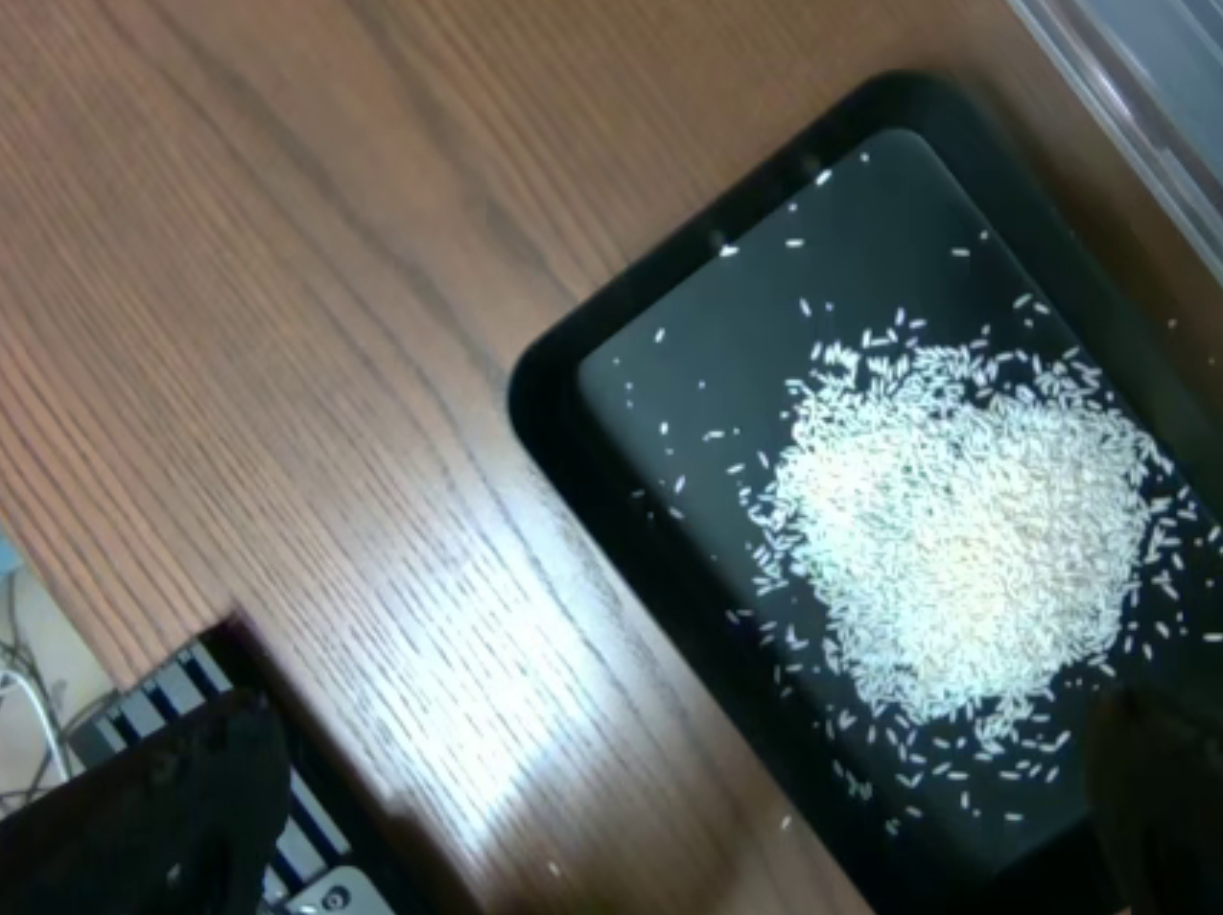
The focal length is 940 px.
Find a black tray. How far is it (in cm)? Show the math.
Location: (890, 217)
Edges: (730, 712), (1175, 376)
Apparent size = √((1175 - 730)² + (712 - 376)²) = 558 px
True size ≈ 20.3 cm
Distance from the camera = focal length × true size / apparent size = 940 × 20.3 / 558 = 34.2 cm
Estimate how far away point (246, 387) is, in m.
0.381
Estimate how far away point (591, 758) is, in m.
0.371
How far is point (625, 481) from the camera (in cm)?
36.0
